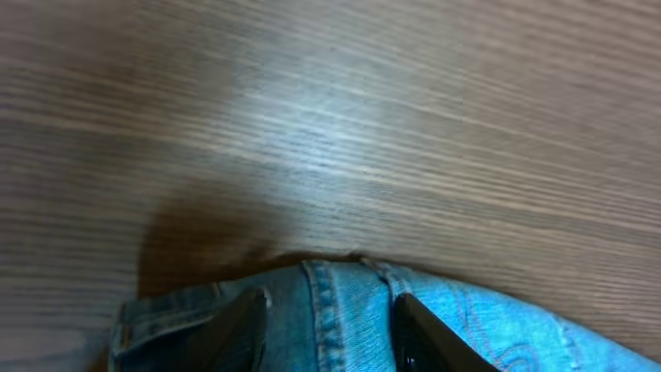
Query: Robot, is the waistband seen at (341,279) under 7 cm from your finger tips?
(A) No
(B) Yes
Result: B
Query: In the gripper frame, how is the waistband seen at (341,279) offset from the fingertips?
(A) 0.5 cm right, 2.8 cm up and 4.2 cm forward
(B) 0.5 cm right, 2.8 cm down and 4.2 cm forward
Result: B
